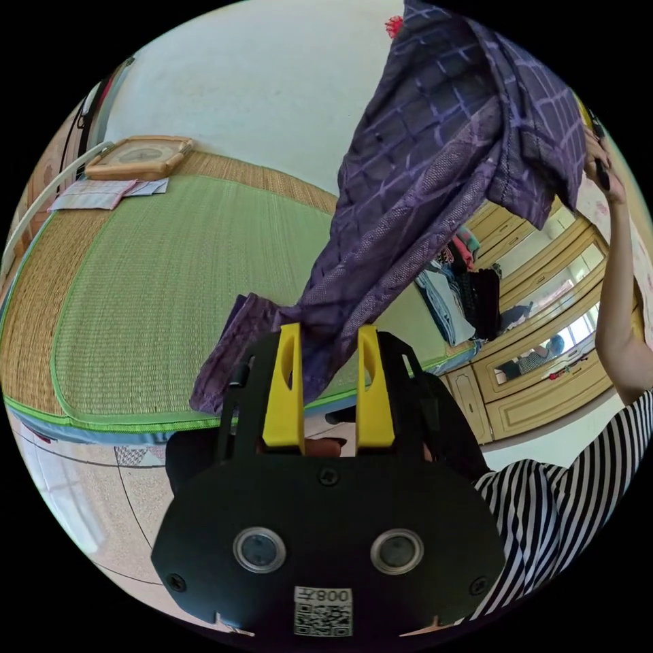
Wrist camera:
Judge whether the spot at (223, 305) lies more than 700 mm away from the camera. no
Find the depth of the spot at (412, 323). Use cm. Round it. 89 cm
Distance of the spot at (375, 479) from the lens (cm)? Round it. 5 cm
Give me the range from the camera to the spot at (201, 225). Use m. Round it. 0.46 m
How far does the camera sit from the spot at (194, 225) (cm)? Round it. 44 cm
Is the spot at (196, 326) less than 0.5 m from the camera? yes
